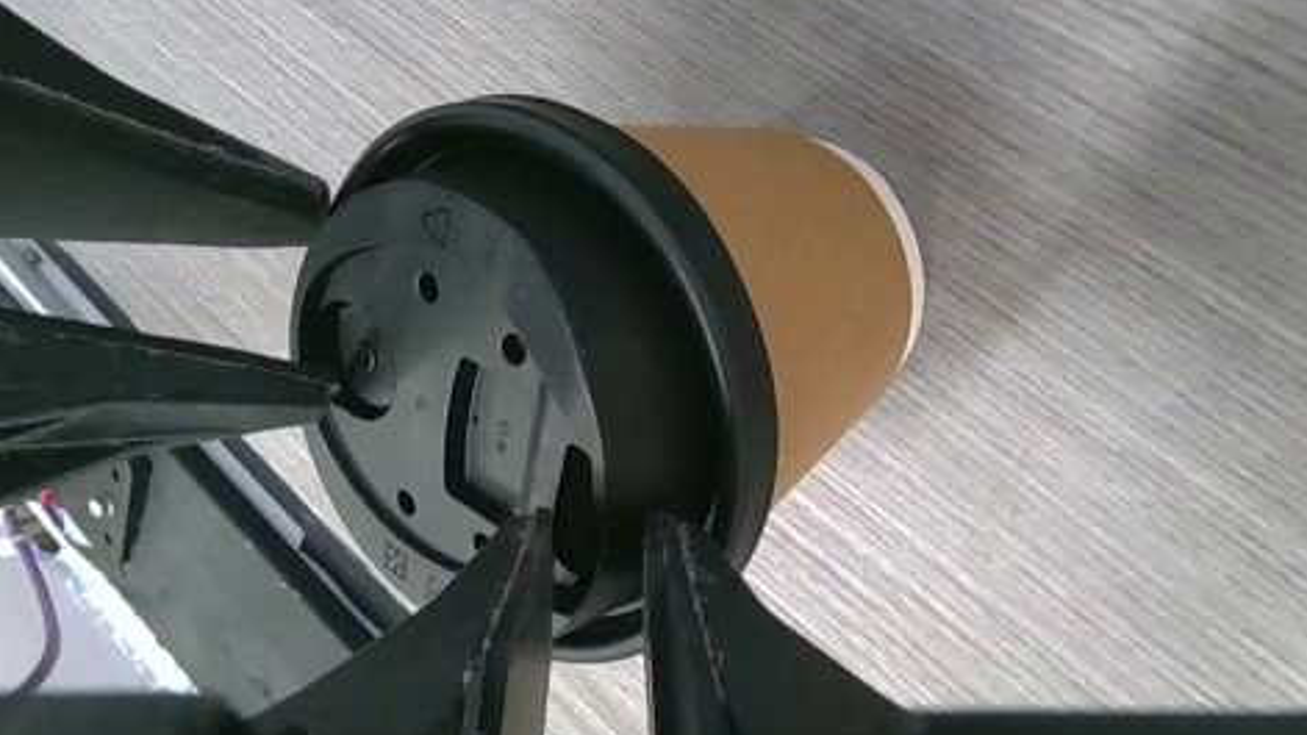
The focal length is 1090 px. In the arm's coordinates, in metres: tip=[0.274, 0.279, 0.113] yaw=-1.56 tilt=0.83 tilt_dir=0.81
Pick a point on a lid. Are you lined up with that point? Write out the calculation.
Lid: pixel (523, 348)
Where the gripper would land, going straight down: (602, 546)
Offset right in the picture ≈ -0.015 m
Offset up in the picture ≈ 0.025 m
Picture right, in the arm's axes = (cos(yaw), sin(yaw)) = (cos(-1.56), sin(-1.56)) = (0.011, -1.000)
Picture up, in the arm's axes = (-sin(yaw), cos(yaw)) = (1.000, 0.011)
Move = offset right × picture right + offset up × picture up = -0.015 × (0.011, -1.000) + 0.025 × (1.000, 0.011) = (0.025, 0.015) m
Goal = tip + move = (0.274, 0.279) + (0.025, 0.015) = (0.299, 0.294) m
Length of the move = √(0.025² + 0.015²) = 0.029 m
Lined up (within 0.02 m)? 0.029 ≥ 0.02, so no
